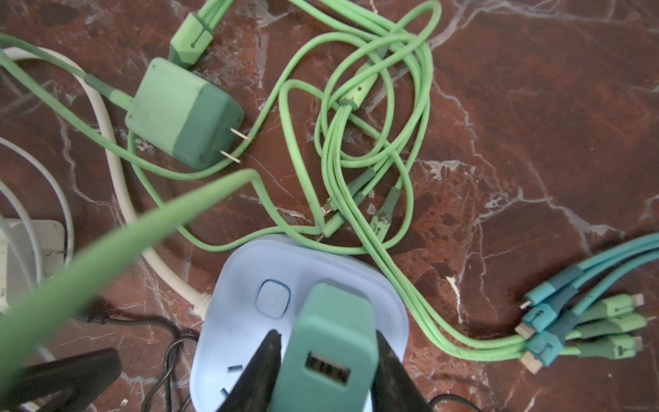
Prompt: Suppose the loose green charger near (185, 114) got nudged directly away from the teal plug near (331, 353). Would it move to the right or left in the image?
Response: Left.

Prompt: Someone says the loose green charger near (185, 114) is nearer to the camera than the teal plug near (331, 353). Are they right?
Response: No.

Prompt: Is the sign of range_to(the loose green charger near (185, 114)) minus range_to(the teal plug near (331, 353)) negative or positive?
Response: Positive.

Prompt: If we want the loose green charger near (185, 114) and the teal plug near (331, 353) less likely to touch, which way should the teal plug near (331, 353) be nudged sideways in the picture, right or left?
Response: Right.

